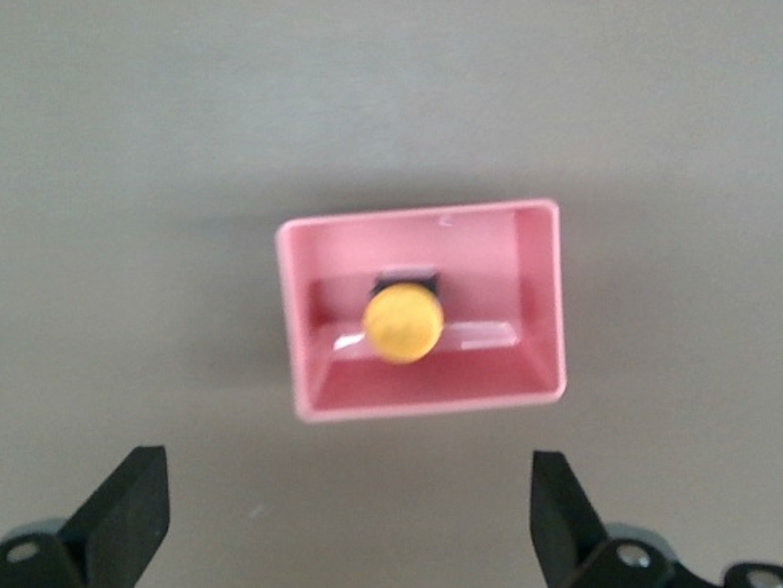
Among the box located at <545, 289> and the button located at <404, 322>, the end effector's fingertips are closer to the button.
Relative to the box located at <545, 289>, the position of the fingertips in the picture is lower.
